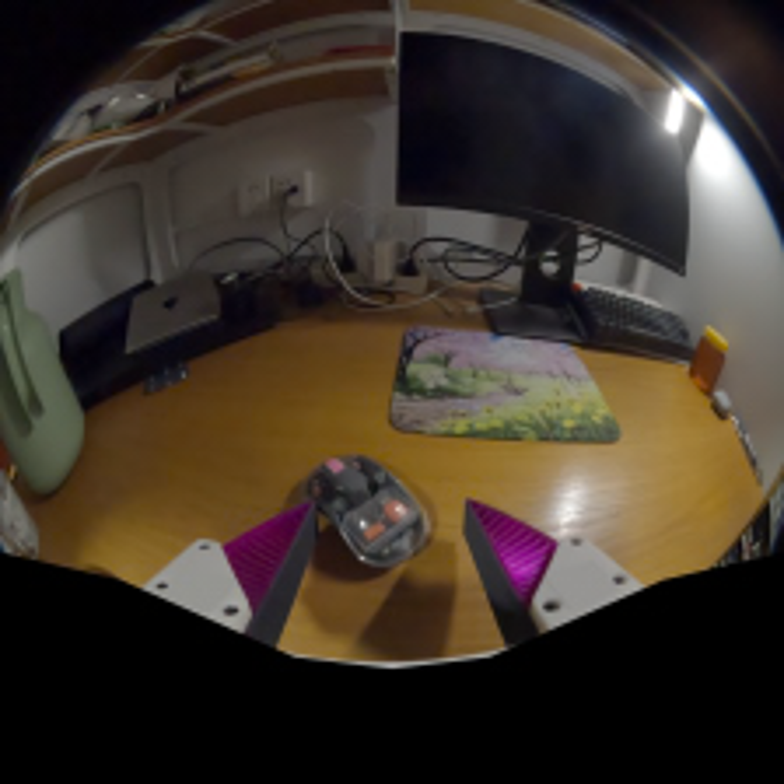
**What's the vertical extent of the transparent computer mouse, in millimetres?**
It stands 30 millimetres high.

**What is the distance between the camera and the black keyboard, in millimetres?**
Close to 407 millimetres.

